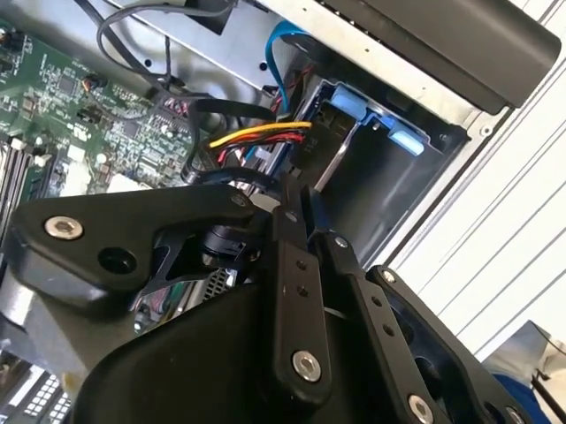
depth from camera for pixel (x=355, y=14)
[a] 0.284 meters
[b] 0.060 meters
[c] 0.131 meters
[d] 0.028 meters
[c]
depth from camera for pixel (x=222, y=176)
[a] 0.208 meters
[b] 0.099 meters
[c] 0.144 meters
[d] 0.302 meters
[c]
depth from camera for pixel (x=61, y=49)
[a] 0.150 meters
[b] 0.285 meters
[b]
depth from camera for pixel (x=38, y=342)
[a] 0.024 meters
[b] 0.039 meters
[c] 0.065 meters
[c]
depth from camera for pixel (x=508, y=26)
[a] 0.135 meters
[b] 0.095 meters
[a]
depth from camera for pixel (x=345, y=292)
[a] 0.175 meters
[b] 0.096 meters
[c] 0.320 meters
[d] 0.053 meters
[b]
